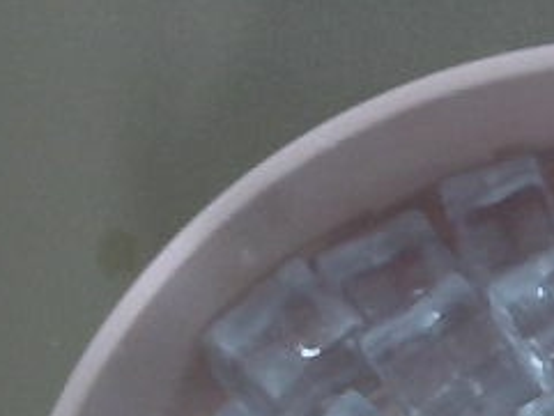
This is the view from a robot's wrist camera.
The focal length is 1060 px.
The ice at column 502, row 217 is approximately 1.9 cm in width.
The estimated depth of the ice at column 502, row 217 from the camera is 20.0 cm.
